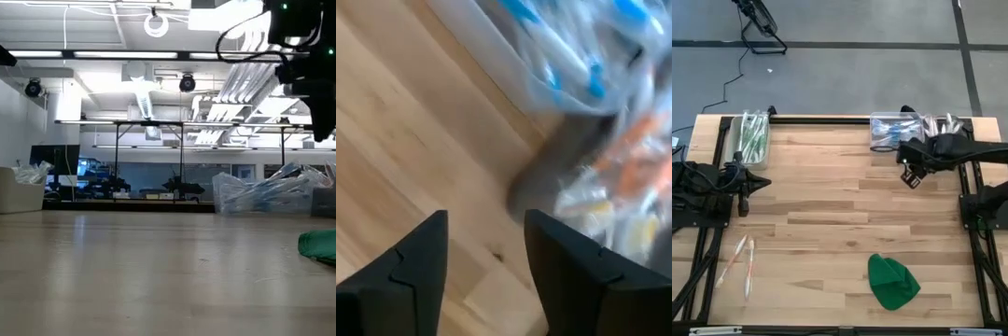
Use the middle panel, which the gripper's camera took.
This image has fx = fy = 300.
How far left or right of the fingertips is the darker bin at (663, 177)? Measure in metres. Right by 0.129 metres
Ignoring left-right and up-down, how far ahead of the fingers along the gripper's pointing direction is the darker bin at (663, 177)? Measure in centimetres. Roughly 9.7 centimetres
